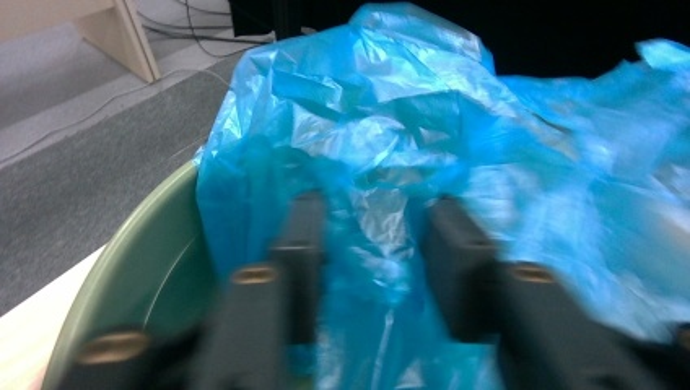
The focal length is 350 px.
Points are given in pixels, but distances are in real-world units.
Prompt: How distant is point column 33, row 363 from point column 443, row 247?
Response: 35 centimetres

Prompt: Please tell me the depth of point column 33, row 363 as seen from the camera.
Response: 27 centimetres

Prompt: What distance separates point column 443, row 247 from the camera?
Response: 8 centimetres

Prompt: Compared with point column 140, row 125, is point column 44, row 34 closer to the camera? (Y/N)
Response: N

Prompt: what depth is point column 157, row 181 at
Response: 118 centimetres

